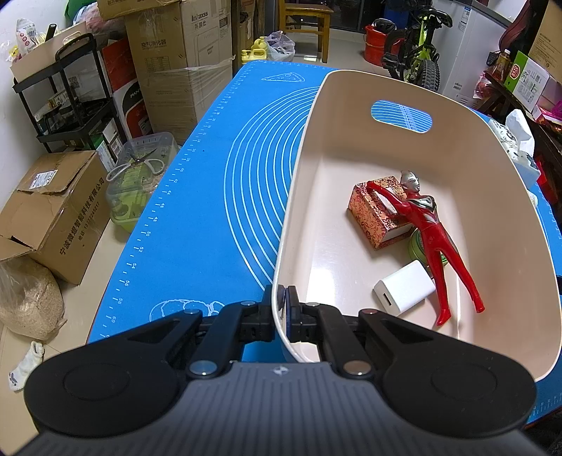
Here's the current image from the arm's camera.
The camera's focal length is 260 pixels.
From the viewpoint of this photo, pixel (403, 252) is 25.3 cm away.
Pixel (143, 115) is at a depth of 93.5 cm.
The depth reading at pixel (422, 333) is 6.8 cm.
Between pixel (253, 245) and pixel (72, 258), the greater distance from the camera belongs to pixel (72, 258).
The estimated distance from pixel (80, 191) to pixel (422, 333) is 89.3 cm.
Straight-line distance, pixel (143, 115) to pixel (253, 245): 101.4 cm.
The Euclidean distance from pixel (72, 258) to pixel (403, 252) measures 86.9 cm.
